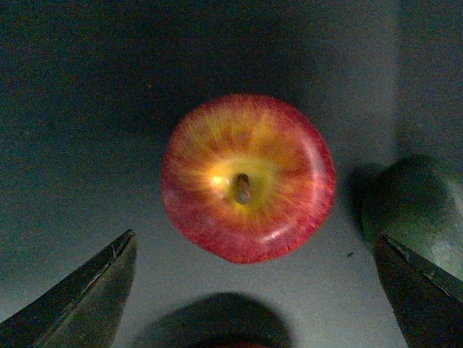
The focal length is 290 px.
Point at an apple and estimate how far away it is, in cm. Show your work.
Position in the image: (248, 180)
Endpoints: (170, 138), (325, 216)
Apparent size = √((325 - 170)² + (216 - 138)²) = 174 px
True size ≈ 7.0 cm
Depth = focal length × true size / apparent size = 290 × 7.0 / 174 = 11.7 cm
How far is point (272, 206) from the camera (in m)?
0.112
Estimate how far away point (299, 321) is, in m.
0.184
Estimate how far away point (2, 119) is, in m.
0.173
